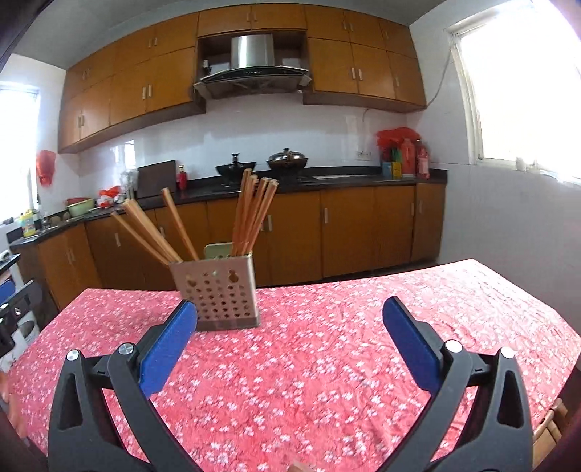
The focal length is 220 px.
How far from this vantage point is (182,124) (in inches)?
66.50

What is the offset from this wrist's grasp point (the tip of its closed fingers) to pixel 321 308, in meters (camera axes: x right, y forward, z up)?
(0.060, 0.292, -0.106)

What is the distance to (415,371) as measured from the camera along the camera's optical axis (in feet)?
0.220

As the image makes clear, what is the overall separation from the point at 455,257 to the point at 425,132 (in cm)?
119.5

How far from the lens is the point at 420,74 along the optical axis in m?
1.450

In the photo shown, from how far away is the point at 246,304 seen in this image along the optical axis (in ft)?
1.177

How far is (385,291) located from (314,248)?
44.15 inches

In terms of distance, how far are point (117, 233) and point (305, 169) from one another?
167.8 cm

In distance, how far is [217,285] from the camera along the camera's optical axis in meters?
0.337

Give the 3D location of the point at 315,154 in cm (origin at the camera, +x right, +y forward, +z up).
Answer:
(22.8, 193.3, 73.5)

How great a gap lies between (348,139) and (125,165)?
2.195 m

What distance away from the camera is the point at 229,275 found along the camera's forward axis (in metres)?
0.335

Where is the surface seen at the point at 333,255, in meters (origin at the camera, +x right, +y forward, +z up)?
(0.316, 1.615, -0.140)

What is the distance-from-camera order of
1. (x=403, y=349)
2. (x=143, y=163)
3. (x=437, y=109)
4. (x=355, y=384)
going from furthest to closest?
(x=143, y=163) > (x=437, y=109) > (x=355, y=384) > (x=403, y=349)

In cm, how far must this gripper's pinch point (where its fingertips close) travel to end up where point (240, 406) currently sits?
20.7

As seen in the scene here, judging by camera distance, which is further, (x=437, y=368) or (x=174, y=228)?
(x=174, y=228)

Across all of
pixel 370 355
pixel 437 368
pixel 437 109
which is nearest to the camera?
pixel 437 368

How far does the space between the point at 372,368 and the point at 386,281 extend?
27.4 centimetres

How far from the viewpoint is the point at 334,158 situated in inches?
77.33

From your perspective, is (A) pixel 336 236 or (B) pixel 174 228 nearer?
(B) pixel 174 228

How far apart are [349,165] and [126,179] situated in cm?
210.9

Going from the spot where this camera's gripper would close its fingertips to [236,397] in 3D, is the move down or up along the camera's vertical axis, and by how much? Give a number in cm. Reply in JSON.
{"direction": "down", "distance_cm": 17.3}

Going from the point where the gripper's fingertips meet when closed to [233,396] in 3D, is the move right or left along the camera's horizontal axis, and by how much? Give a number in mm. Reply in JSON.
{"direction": "left", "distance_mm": 75}

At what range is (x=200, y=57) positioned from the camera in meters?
1.322

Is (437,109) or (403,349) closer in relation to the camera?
(403,349)

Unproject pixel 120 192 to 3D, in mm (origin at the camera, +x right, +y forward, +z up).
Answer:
(-1649, 1686, 426)

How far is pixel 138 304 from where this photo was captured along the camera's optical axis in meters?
0.427
